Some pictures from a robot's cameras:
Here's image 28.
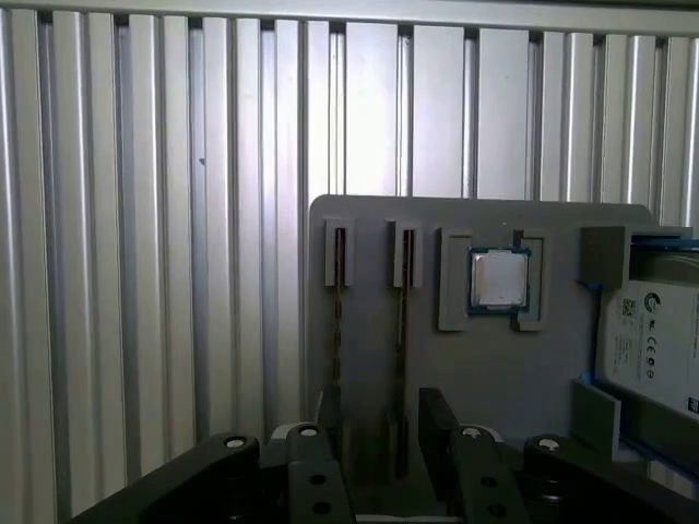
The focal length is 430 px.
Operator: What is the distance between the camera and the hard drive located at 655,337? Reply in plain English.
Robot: About 21.0cm.
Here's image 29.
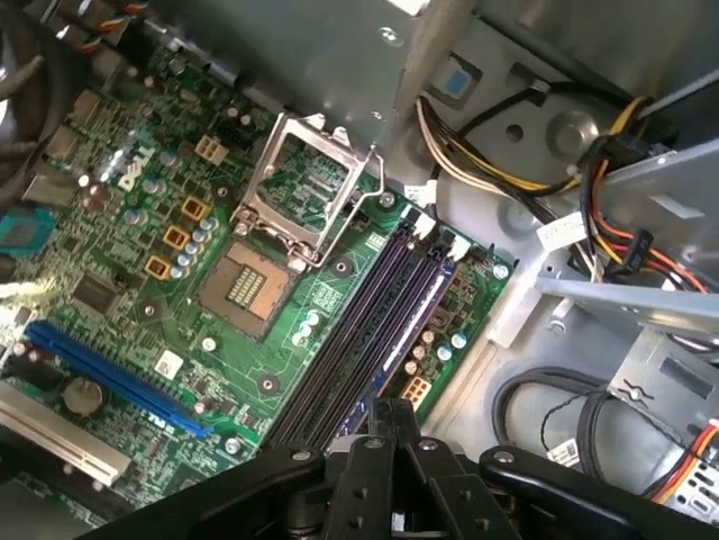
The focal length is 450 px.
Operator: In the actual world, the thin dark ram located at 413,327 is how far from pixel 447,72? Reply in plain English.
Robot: They're about 14.2cm apart.
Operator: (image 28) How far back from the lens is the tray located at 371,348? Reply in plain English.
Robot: I'd say 24.7cm.
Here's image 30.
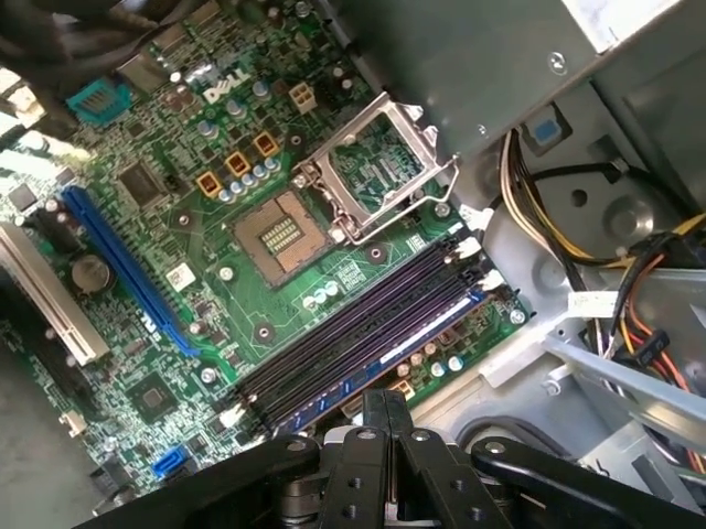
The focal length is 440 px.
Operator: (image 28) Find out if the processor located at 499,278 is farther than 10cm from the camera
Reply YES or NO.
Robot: YES
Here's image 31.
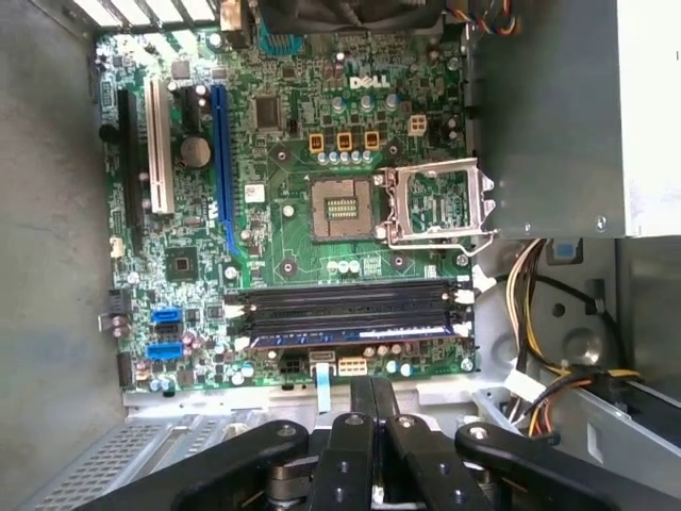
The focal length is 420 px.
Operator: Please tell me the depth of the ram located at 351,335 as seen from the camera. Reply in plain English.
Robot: Roughly 26.6cm from the viewpoint.
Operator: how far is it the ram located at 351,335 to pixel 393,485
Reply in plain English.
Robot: I'd say 16.2cm.
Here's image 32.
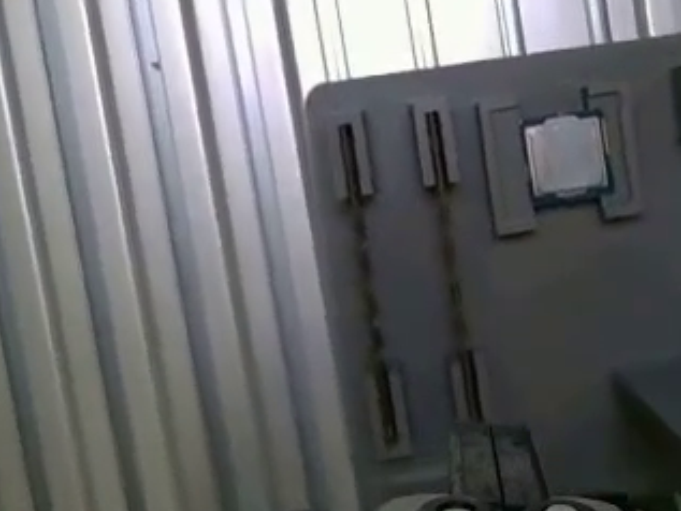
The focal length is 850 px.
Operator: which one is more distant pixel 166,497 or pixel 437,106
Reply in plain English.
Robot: I think pixel 166,497.
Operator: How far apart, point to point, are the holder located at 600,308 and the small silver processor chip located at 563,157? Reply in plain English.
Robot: approx 7.0cm
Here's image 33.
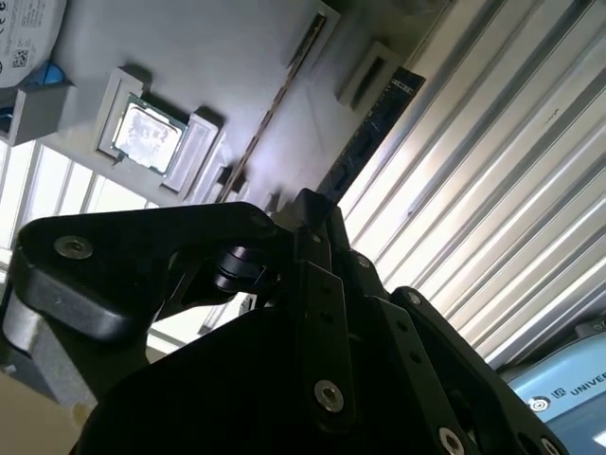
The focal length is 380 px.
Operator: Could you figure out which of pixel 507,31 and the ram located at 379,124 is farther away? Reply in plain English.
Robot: Pixel 507,31 is further away.
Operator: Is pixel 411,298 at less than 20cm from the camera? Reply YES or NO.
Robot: YES
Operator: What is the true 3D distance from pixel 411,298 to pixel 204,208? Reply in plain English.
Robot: They're about 6.6cm apart.
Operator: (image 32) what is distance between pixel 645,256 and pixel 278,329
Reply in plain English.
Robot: Around 16.5cm, point to point.
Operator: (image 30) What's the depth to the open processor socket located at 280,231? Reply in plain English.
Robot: It's 23.6cm away.
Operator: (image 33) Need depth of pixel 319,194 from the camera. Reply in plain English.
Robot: Depth: 14.8cm.
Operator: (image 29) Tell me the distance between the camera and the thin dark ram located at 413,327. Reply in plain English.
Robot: The camera is 21.1cm from the thin dark ram located at 413,327.
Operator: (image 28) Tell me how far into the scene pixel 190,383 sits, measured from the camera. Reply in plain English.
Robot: Roughly 25.1cm from the viewpoint.
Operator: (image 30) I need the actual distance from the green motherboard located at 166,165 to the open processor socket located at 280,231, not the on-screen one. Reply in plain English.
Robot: About 7.2cm.
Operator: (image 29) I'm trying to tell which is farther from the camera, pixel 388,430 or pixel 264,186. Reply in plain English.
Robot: Pixel 264,186 is further away.
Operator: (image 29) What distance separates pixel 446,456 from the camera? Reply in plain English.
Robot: Close to 11.2cm.
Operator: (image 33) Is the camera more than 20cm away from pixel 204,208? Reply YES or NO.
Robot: NO
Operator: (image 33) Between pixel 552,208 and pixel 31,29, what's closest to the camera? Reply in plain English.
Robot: Pixel 31,29 is nearer the lens.
